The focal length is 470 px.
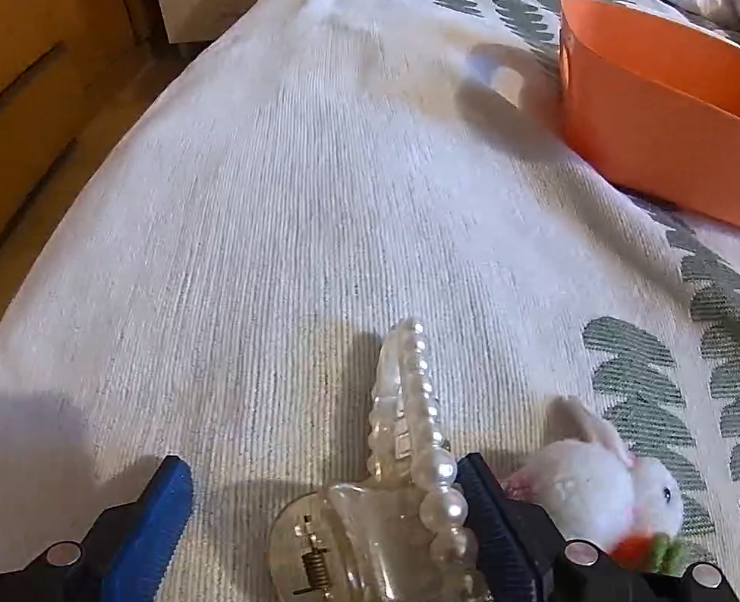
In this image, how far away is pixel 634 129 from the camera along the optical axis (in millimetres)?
181

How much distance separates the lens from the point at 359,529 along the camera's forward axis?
0.085 meters

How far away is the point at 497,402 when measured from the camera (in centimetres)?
13.6

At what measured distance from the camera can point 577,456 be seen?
0.099 metres

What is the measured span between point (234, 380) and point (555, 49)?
1.107 feet

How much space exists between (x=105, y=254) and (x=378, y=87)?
0.537ft

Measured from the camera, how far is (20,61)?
0.552m

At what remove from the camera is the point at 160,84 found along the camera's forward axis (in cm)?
111.2

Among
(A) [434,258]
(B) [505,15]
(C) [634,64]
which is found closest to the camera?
(A) [434,258]

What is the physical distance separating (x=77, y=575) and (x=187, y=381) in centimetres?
7.9

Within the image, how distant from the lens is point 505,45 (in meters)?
0.293

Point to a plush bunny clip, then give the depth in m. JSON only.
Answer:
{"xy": [601, 486], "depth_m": 0.093}

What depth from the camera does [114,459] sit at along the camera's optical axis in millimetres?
117

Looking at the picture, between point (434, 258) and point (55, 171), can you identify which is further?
point (55, 171)

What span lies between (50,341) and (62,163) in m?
1.012

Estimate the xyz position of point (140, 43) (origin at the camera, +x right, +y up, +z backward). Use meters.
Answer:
(-0.657, 0.797, -1.136)

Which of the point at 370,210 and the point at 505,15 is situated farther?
the point at 505,15

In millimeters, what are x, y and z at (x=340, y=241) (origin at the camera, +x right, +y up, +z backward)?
(-10, 21, -168)

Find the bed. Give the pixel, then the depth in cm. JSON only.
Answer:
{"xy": [313, 190], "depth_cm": 18.6}
